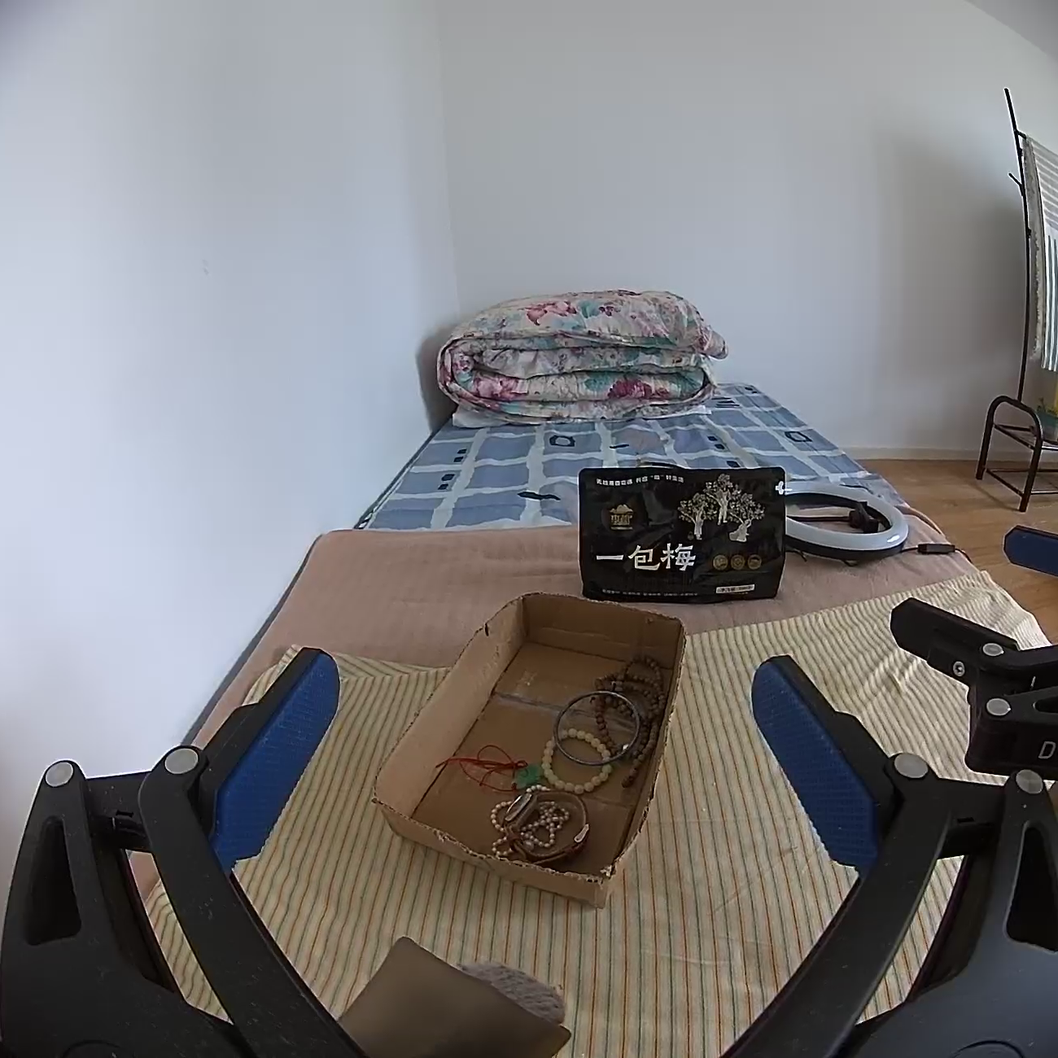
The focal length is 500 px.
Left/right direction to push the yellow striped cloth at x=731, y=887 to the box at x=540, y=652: left.
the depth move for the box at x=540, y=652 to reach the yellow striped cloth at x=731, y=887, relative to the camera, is closer
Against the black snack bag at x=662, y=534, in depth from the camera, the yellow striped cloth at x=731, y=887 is closer.
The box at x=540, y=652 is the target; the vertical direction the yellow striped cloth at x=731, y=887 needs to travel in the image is up.
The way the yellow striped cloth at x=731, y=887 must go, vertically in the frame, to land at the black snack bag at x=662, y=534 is up.
